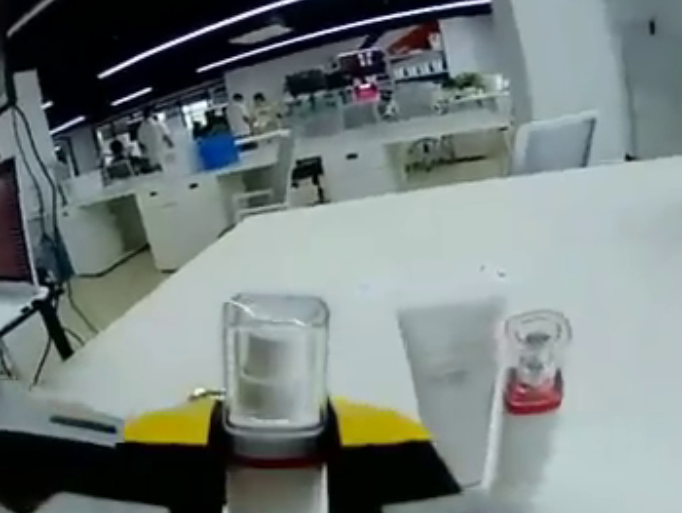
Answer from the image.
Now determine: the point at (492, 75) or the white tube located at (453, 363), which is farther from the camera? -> The point at (492, 75).
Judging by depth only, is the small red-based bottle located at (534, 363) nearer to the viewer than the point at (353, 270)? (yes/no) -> Yes
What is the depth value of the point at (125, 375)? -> Roughly 54.2 cm.
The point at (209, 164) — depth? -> I'd say 297.0 cm.
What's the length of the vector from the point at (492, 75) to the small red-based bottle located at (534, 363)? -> Close to 534.0 cm.
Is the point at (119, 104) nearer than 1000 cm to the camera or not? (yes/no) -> Yes
